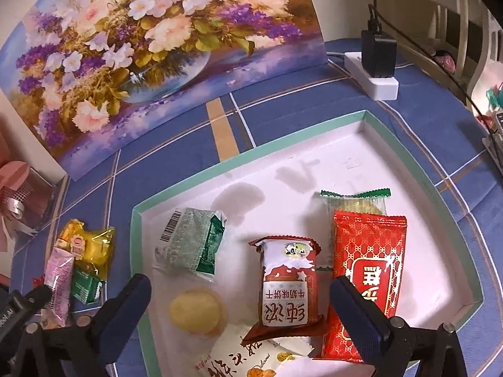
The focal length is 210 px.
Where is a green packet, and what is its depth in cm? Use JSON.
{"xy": [192, 239], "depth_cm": 18.4}
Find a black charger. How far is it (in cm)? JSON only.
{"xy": [378, 61], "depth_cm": 18.5}
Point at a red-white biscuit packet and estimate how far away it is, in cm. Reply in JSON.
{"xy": [287, 281], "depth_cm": 14.1}
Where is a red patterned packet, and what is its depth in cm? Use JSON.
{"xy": [367, 271], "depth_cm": 12.6}
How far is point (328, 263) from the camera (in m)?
0.161
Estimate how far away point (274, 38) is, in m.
0.261
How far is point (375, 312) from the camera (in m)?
0.067
